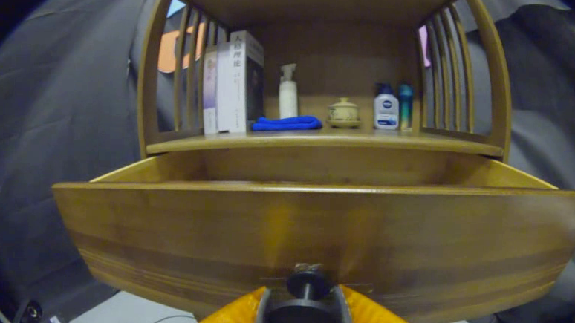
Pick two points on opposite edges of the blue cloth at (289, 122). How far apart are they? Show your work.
Real span ≈ 14.2 cm
Opposite edges: (252, 124), (320, 122)
Apparent span = √((320 − 252)² + (124 − 122)²) = 68 px
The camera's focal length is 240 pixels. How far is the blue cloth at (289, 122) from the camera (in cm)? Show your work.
Distance = focal length × real span ÷ apparent span = 240 × 14.2 ÷ 68 = 50.1 cm
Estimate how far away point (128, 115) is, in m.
0.903
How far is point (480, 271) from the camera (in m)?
0.139
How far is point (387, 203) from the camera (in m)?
0.124
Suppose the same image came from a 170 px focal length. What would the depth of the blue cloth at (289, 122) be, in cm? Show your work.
Distance = focal length × real span ÷ apparent span = 170 × 14.2 ÷ 68 = 35.5 cm
